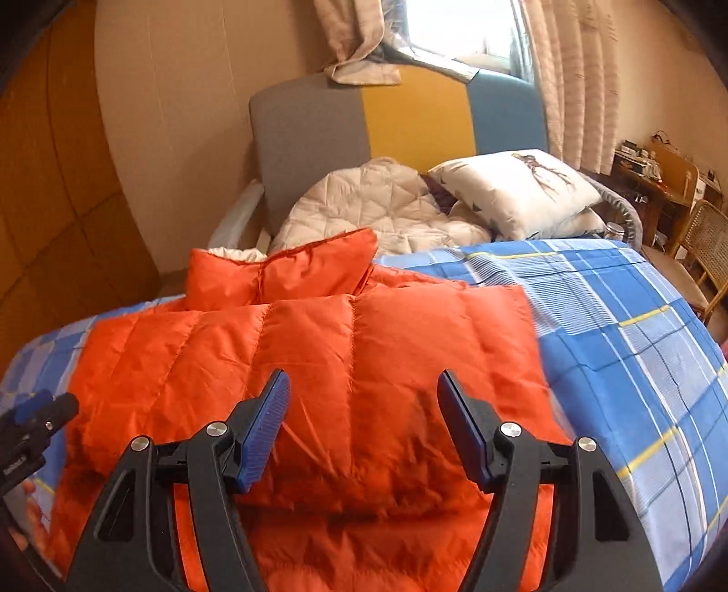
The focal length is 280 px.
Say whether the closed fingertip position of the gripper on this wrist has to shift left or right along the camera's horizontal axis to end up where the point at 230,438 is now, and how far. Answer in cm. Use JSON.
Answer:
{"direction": "left", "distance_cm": 4.0}

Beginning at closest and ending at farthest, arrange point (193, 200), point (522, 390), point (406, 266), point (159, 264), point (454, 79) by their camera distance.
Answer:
1. point (522, 390)
2. point (406, 266)
3. point (454, 79)
4. point (193, 200)
5. point (159, 264)

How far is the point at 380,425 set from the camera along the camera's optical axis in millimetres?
140

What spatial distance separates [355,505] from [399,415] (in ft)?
0.182

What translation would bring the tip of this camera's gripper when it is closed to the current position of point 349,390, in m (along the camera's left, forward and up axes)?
(0.009, 0.025, -0.011)

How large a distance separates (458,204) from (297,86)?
25.82 inches

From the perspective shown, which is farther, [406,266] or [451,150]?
[451,150]

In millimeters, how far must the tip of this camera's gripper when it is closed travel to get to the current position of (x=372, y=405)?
25

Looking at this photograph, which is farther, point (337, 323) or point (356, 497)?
point (337, 323)

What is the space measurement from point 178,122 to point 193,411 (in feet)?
4.610

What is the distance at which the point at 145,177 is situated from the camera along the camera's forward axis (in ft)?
3.355

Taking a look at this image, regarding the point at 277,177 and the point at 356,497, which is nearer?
the point at 356,497

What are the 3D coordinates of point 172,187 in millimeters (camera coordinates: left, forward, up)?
(965, 1092, 596)

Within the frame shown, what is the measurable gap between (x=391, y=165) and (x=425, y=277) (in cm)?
60.8

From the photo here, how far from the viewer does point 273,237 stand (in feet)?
3.134

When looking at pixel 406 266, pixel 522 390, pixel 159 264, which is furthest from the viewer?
pixel 159 264

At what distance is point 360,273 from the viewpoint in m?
0.289

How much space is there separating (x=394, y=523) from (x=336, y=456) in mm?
53

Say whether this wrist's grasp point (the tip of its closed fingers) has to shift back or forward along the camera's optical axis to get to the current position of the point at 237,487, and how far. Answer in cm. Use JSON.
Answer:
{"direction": "back", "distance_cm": 7.1}

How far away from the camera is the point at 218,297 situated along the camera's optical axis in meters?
0.268

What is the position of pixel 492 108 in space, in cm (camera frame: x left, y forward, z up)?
(-46.6, 76.1, 71.7)

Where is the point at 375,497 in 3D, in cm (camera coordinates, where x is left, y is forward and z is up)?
(-0.6, 12.1, -9.9)

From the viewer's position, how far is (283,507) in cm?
12.6

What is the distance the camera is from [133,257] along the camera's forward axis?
3.832ft

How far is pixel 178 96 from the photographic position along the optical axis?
2.639 ft

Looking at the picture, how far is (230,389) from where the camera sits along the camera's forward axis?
0.156 metres

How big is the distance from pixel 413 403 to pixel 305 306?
100 millimetres
